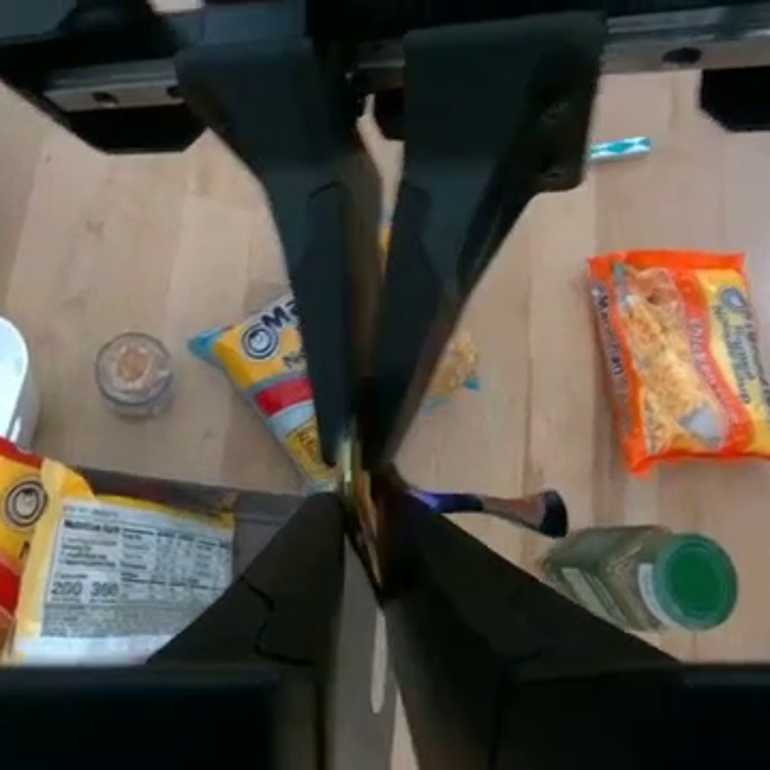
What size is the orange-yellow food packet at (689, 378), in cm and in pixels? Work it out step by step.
Actual span ≈ 14.0 cm
Endpoints: (665, 251), (705, 457)
Span in the image = √((705 - 665)² + (457 - 251)²) = 210 px
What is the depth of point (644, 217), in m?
0.490
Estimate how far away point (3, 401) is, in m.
0.388
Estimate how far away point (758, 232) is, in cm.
50.3
